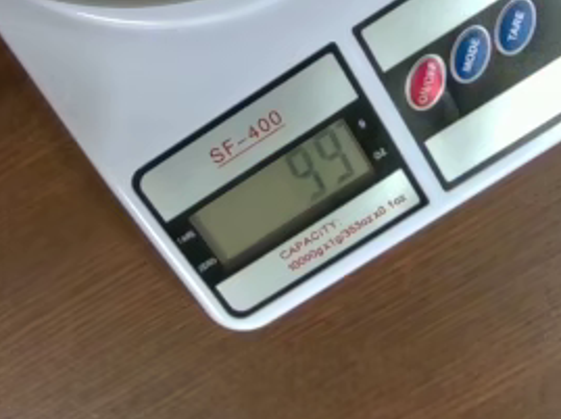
viewer distance to the display at (303, 180): 195 millimetres
the display at (303, 180) width estimate: 17 millimetres
the display at (303, 180) length: 52 millimetres
